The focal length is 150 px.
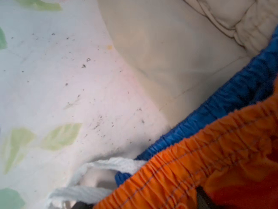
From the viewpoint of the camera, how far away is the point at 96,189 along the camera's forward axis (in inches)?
3.35

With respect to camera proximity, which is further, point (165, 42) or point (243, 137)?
point (165, 42)

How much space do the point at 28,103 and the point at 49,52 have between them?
0.044 meters

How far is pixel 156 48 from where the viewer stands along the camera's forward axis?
0.423 feet

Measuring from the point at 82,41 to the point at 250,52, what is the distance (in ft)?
0.470

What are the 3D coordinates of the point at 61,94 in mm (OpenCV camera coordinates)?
(-62, -7, 119)

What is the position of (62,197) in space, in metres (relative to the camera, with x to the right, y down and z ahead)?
(-0.047, 0.054, 0.087)

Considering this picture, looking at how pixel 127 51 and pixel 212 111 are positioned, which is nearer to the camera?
pixel 212 111

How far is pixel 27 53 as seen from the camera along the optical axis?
13.0 cm

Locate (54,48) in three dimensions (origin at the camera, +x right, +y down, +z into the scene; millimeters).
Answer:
(-74, -45, 131)

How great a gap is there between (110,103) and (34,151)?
0.065 m

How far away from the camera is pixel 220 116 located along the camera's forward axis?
0.100 m

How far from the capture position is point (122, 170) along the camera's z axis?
95 mm

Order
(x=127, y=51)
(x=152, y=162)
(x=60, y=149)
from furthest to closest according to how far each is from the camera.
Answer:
(x=127, y=51) > (x=60, y=149) > (x=152, y=162)

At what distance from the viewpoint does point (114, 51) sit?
5.09 inches

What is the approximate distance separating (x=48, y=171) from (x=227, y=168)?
11.8cm

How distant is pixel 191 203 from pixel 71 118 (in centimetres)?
9.7

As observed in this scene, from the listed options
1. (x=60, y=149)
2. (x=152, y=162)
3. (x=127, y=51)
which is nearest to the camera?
(x=152, y=162)

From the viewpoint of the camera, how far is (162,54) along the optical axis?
0.127 metres

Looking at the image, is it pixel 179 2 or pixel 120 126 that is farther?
pixel 179 2

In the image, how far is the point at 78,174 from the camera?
10.1 centimetres

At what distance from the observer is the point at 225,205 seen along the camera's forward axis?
0.077 m

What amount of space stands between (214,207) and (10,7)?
0.223 metres
